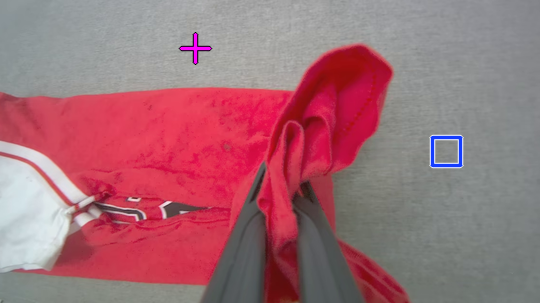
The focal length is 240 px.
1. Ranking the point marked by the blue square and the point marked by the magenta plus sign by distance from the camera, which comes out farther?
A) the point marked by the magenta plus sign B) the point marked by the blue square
A) the point marked by the magenta plus sign
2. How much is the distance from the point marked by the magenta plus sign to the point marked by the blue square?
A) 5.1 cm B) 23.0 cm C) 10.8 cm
B) 23.0 cm
